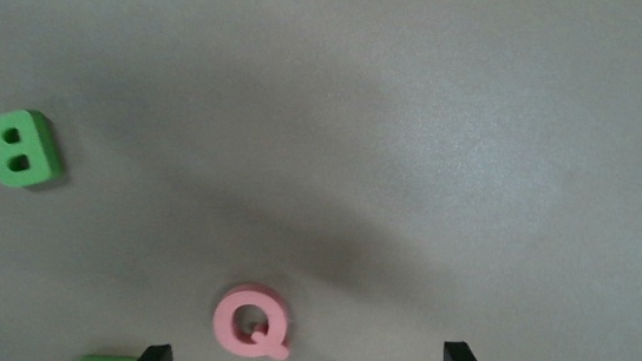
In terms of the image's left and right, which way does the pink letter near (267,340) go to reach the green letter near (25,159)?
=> Left
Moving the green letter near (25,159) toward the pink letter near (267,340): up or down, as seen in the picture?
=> Down
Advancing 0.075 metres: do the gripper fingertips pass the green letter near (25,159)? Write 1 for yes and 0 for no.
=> 1
